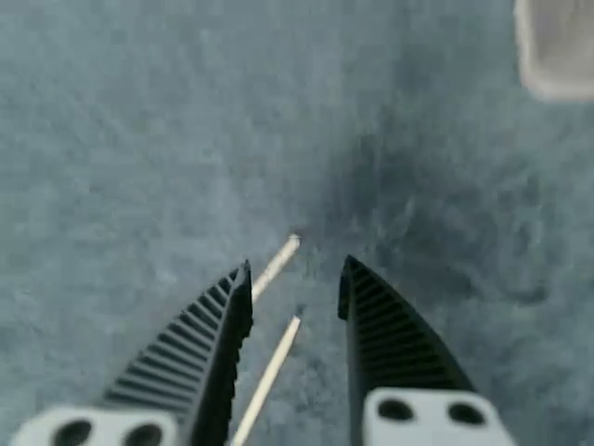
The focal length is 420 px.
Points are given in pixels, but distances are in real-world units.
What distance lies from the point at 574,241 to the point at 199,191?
192mm

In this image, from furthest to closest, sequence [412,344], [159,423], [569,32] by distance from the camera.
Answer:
[569,32], [412,344], [159,423]

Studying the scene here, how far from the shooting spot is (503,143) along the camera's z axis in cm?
21.8

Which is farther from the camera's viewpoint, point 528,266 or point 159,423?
point 528,266

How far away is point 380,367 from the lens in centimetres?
8.7

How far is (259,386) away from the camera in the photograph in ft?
0.684

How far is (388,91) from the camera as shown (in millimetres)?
227

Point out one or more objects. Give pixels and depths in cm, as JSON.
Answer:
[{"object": "desk", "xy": [140, 139], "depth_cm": 23.3}]

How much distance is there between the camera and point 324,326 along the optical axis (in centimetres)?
21.0

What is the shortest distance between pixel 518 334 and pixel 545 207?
64 millimetres

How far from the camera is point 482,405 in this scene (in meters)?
0.074

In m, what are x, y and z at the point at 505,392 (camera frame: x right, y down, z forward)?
(0.099, 0.080, 0.199)

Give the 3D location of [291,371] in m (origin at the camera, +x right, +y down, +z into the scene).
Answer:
(-0.002, 0.073, 0.208)

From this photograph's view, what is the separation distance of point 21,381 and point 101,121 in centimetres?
14.5

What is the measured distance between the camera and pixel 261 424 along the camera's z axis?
0.206 meters

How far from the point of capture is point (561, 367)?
19.9cm

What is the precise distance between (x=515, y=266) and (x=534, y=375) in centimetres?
5.2
